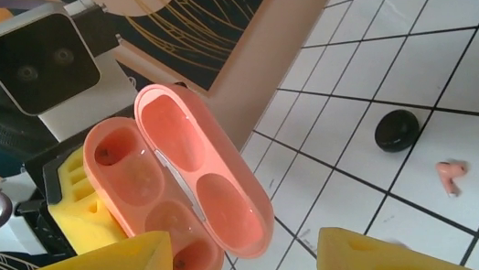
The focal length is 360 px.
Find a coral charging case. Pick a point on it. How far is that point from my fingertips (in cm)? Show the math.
Where the fingertips would meet: pixel (244, 247), depth ≈ 9.3 cm
Coral charging case: pixel (166, 170), depth ≈ 12.1 cm
Ahead = object depth − fingertip depth = 12.1 − 9.3 = 2.8 cm
Right of the fingertips ≈ -2.5 cm
Down from the fingertips ≈ -1.6 cm
Total distance = √(ahead² + right² + down²) = √(2.8² + (-2.5)² + (-1.6)²) = 4.1 cm
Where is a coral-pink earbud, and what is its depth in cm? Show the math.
Position in the image: (449, 170)
Edge pixels: (451, 163), (451, 196)
Size in pixels = 196 − 163 = 33 px
True size ≈ 2.8 cm
Distance from the camera = focal length × true size ÷ size in pixels = 360 × 2.8 ÷ 33 = 30.5 cm
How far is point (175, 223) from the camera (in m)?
0.11
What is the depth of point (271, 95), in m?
0.78
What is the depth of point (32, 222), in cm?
30.9
